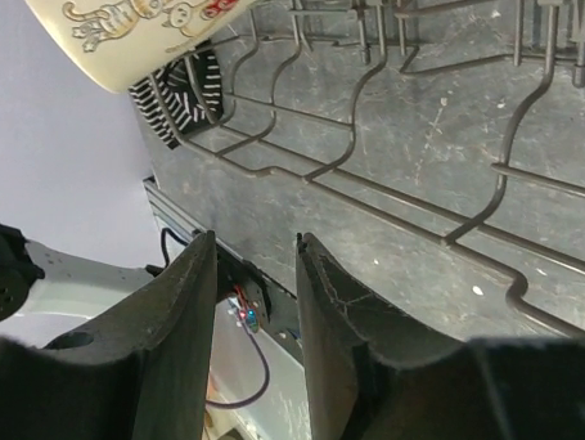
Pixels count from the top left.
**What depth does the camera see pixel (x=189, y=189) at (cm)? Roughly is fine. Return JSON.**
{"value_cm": 74}

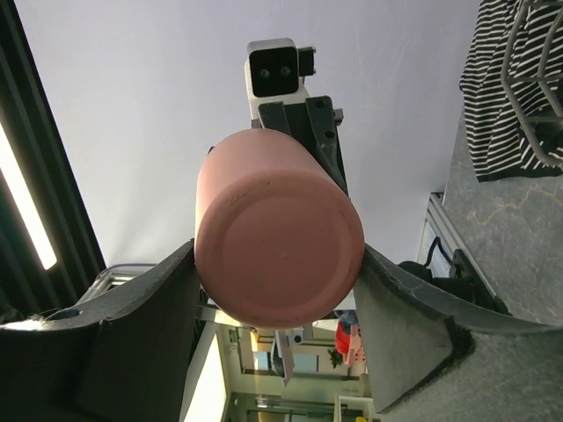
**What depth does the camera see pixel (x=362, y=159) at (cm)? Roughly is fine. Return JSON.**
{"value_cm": 81}

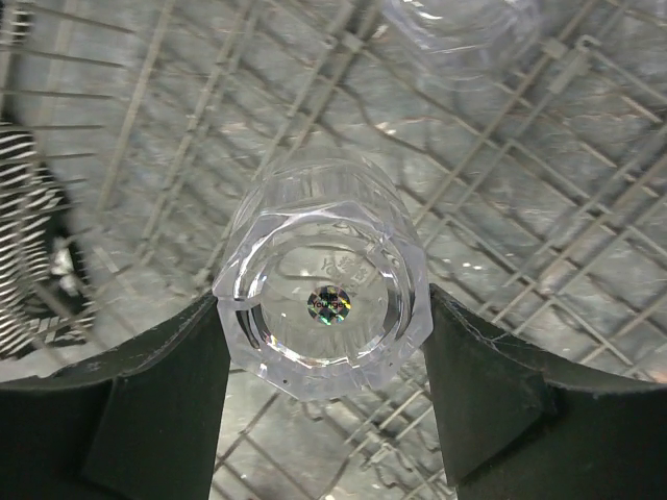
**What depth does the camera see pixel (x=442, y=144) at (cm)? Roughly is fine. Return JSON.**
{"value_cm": 26}

